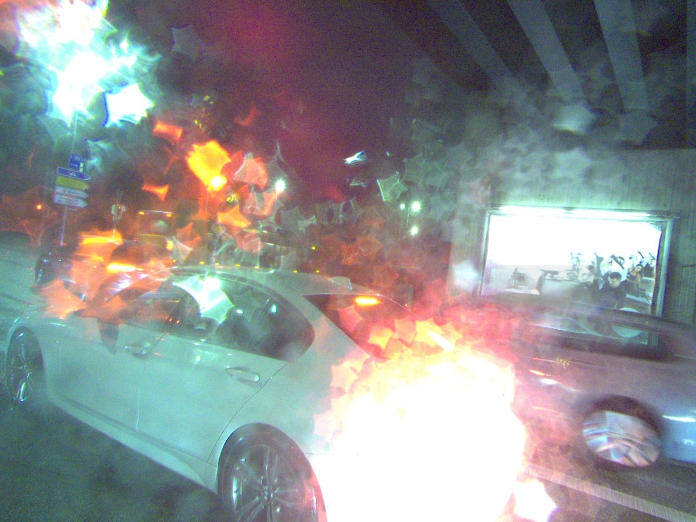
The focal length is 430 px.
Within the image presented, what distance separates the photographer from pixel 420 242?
1762 cm

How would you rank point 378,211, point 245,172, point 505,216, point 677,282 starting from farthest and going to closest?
point 245,172
point 378,211
point 505,216
point 677,282

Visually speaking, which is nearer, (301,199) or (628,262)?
(628,262)

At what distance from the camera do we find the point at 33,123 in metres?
23.7

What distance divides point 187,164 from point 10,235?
26392mm

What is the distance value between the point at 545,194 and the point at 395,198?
28.1 meters

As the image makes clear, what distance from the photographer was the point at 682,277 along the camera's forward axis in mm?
8800

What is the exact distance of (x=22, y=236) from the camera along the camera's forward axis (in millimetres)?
42386

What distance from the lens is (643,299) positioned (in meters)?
9.02

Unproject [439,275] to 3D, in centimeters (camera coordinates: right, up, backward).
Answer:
(308, -47, -1440)

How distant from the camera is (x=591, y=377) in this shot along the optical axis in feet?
13.2

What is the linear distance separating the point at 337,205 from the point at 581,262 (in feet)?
65.1

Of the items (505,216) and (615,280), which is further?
(505,216)

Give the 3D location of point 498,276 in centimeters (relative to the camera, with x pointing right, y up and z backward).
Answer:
(374, -37, -1060)

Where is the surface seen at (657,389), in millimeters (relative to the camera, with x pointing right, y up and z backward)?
(2767, -1108, -3749)

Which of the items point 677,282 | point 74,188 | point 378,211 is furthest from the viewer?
point 378,211

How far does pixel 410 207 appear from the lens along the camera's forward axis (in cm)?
3891

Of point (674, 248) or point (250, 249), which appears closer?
point (674, 248)

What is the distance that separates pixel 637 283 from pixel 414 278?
7.01 metres

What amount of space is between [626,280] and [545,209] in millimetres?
2244

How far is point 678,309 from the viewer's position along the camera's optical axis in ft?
28.8

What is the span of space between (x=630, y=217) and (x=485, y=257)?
10.4ft

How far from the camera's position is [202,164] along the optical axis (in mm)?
64008
